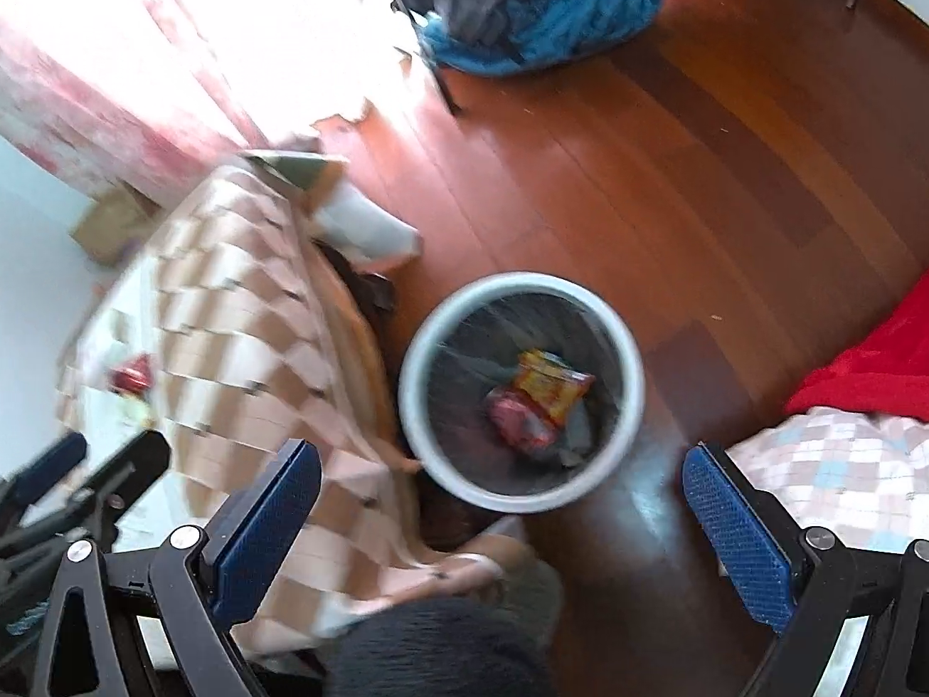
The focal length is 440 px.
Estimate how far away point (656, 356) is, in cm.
67.7
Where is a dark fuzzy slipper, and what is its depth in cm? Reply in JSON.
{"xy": [434, 675], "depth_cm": 19.6}
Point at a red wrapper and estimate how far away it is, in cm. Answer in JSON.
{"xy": [131, 377], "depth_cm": 35.9}
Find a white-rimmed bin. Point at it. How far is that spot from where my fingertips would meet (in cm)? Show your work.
Where the fingertips would meet: pixel (503, 438), depth ≈ 12.9 cm
White-rimmed bin: pixel (427, 347), depth ≈ 48.6 cm
Ahead = object depth − fingertip depth = 48.6 − 12.9 = 35.7 cm
Right of the fingertips ≈ -8.2 cm
Down from the fingertips ≈ -0.3 cm
Straight-line distance = √(ahead² + right² + down²) = √(35.7² + (-8.2)² + (-0.3)²) = 36.6 cm
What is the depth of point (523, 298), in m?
0.497
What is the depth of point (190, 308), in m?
0.392
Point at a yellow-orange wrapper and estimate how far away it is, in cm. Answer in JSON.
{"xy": [548, 383], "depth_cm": 60.6}
